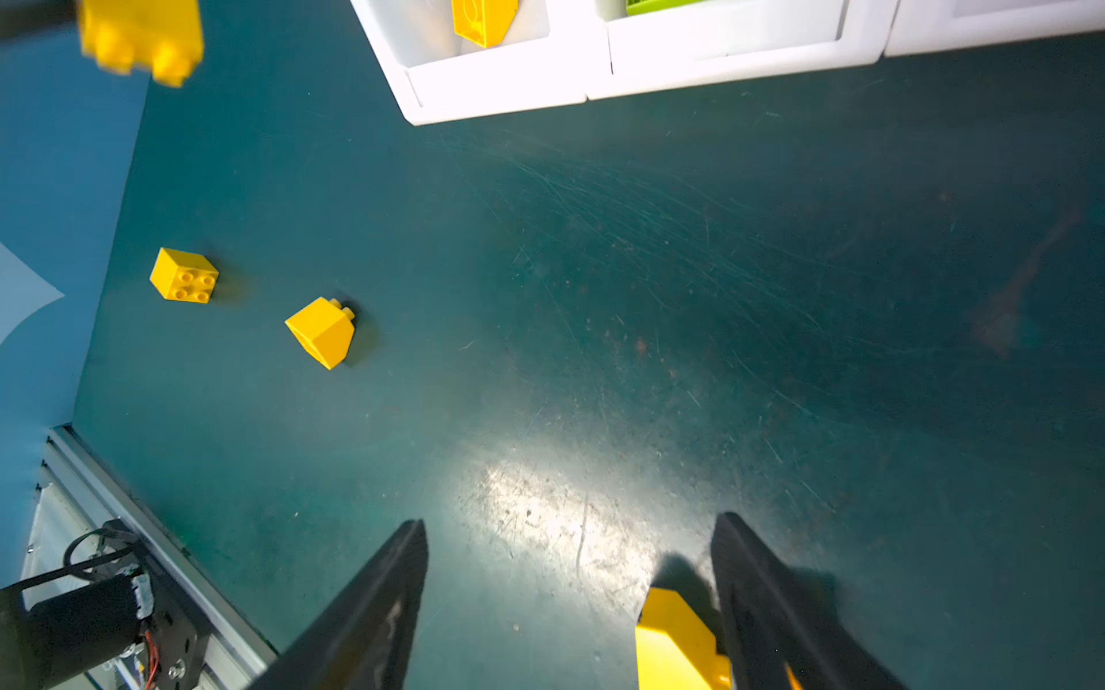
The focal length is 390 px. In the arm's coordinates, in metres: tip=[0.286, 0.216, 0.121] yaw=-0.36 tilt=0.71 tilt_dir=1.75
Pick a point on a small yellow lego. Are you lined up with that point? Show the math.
Small yellow lego: pixel (182, 276)
Going straight down, the gripper lands at: (650, 470)
Offset right in the picture ≈ -0.402 m
Offset up in the picture ≈ 0.126 m
Picture right, in the arm's axes = (cos(yaw), sin(yaw)) = (cos(-0.36), sin(-0.36)) = (0.936, -0.352)
Picture up, in the arm's axes = (-sin(yaw), cos(yaw)) = (0.352, 0.936)
Move = offset right × picture right + offset up × picture up = -0.402 × (0.936, -0.352) + 0.126 × (0.352, 0.936) = (-0.332, 0.259) m
Target = tip + move = (0.286, 0.216) + (-0.332, 0.259) = (-0.046, 0.475) m
Distance to move = √((-0.332)² + 0.259²) = 0.421 m
Lined up (within 0.02 m)? 0.421 ≥ 0.02, so no
